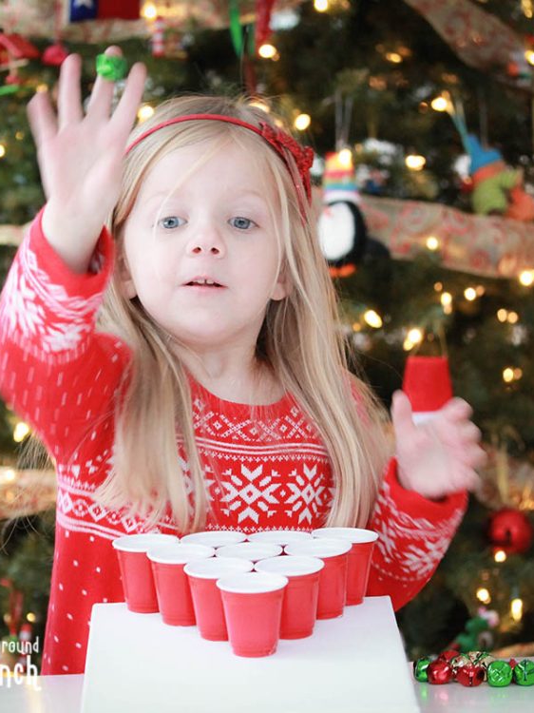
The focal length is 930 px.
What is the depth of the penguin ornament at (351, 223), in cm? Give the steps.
Endpoints: (325, 157), (362, 261)
True span: about 23.4 cm
Span in the image = sqrt((362 - 325)^2 + (261 - 157)^2) = 110 px
Depth = focal length * true span / span in the image = 930 * 23.4 / 110 = 197.8 cm
